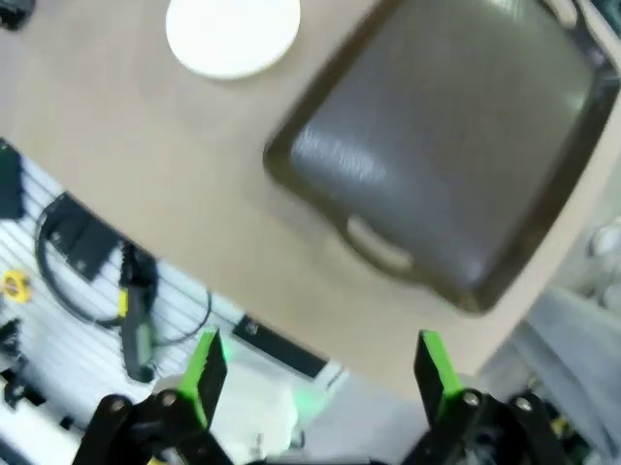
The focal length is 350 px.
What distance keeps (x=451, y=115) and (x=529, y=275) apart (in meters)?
0.210

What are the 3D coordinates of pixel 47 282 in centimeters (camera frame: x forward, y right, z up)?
(46.5, -44.8, -7.1)

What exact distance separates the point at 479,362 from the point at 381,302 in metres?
0.166

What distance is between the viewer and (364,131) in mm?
316

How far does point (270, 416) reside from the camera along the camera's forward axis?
0.451 metres

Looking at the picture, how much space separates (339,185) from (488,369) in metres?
1.491

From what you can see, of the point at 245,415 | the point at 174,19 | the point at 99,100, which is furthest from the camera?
the point at 245,415

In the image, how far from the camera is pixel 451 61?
302mm

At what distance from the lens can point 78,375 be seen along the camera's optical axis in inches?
20.34

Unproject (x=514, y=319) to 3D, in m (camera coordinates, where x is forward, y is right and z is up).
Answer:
(0.378, 0.245, -0.097)

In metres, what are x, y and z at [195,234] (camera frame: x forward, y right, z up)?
(0.331, -0.117, 0.005)

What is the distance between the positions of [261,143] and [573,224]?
378 millimetres

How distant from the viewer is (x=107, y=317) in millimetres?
499

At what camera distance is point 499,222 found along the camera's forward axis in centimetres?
34.6

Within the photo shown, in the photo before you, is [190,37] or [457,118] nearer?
[190,37]

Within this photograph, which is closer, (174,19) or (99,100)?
(174,19)

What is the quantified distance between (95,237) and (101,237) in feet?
0.035

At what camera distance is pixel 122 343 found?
0.464 metres

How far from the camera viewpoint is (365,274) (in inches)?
13.88

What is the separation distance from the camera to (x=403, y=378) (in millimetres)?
390

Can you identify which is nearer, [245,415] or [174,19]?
[174,19]

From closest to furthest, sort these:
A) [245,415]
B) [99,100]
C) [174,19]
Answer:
[174,19]
[99,100]
[245,415]

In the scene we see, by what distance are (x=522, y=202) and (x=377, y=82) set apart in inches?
8.05
